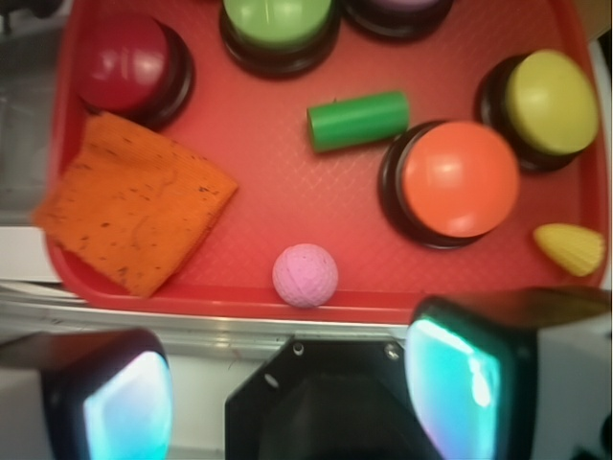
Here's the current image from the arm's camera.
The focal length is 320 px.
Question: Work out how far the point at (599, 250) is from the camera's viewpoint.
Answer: 18.8 centimetres.

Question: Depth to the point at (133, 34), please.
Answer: 19.2 centimetres.

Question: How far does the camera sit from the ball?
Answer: 18.0 centimetres.

